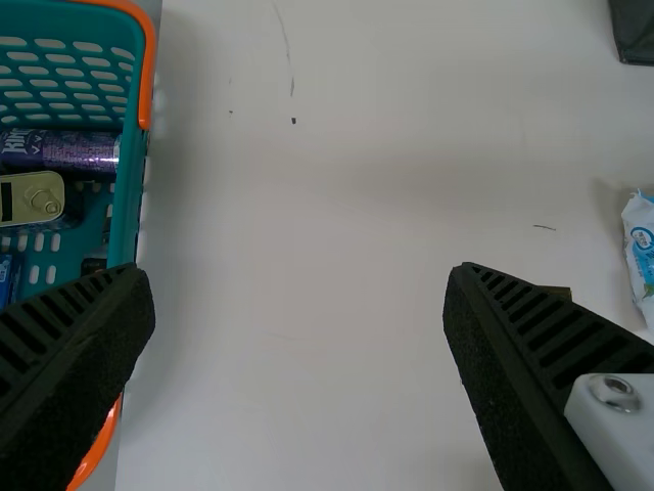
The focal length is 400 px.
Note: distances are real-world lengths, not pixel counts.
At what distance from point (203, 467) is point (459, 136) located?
1.199 feet

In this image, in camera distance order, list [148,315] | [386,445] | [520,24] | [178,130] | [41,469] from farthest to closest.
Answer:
[520,24] → [178,130] → [386,445] → [148,315] → [41,469]

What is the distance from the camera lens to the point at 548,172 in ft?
1.292

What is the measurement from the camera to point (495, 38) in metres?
0.425

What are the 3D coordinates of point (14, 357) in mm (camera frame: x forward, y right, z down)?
(74, -59, 22)

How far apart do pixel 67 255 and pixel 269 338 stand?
0.288 m

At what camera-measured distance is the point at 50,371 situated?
0.236 feet

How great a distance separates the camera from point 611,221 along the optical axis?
390 mm

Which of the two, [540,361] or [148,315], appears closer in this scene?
[540,361]

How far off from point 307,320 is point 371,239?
0.298 feet

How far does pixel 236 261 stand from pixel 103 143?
0.229 m

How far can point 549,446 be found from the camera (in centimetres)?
6.1

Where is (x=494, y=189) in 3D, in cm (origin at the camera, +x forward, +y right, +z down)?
(38.3, 16.1, -4.8)

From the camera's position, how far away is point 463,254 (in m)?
0.364

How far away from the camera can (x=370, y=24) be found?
1.349 ft

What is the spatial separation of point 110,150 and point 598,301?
0.517 metres

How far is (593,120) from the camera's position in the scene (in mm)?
414

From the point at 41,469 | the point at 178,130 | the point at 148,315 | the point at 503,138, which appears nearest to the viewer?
the point at 41,469

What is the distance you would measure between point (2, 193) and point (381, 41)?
42.8cm

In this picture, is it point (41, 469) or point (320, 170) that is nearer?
point (41, 469)

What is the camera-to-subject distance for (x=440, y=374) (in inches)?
13.23

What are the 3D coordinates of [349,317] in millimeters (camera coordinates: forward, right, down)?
(338, 19, 66)

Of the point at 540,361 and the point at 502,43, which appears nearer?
the point at 540,361
